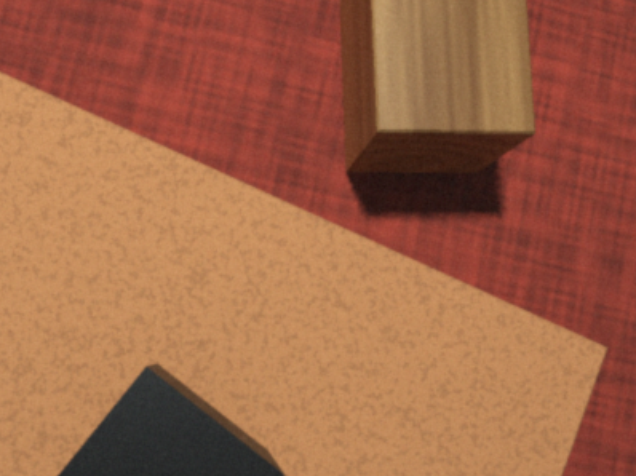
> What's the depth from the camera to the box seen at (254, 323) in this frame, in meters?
Approx. 0.191 metres.
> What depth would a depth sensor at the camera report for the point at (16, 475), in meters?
Approx. 0.174 metres.
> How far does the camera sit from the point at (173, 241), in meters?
Approx. 0.191 metres.
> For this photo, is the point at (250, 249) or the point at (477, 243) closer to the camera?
The point at (250, 249).
